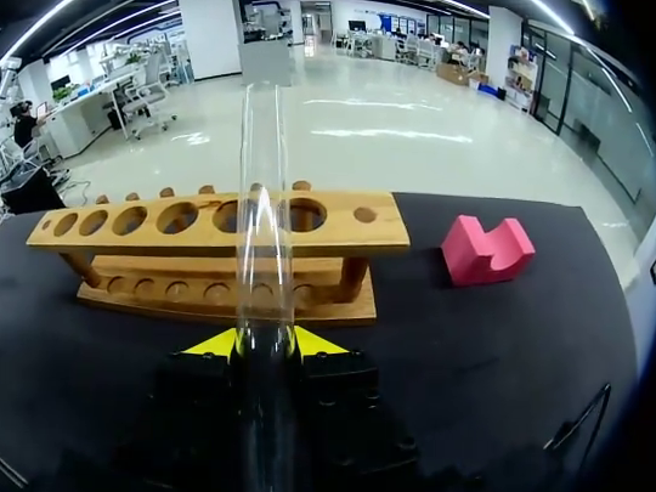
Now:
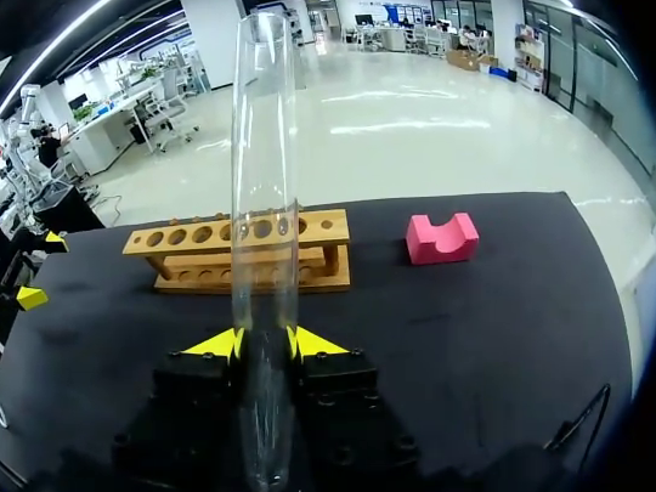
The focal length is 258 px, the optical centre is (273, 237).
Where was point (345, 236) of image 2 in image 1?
[400, 238]
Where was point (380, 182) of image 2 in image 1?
[362, 187]
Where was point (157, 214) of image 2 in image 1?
hidden
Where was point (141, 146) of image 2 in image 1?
[117, 132]
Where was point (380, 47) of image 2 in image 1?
[370, 55]
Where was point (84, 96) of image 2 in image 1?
[67, 78]
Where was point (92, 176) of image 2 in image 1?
[65, 160]
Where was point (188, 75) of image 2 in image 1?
[173, 64]
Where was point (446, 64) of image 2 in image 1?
[435, 77]
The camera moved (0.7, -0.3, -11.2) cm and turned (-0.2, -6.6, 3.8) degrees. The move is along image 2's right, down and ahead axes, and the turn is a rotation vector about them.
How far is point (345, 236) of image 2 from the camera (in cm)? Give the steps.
Match in image 1: (400, 238)
Lens distortion: too large to triangulate
Estimated depth ~ 20.2 cm
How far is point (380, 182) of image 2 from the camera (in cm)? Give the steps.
Match in image 1: (362, 187)
Lens distortion: too large to triangulate
Estimated depth ~ 160.7 cm
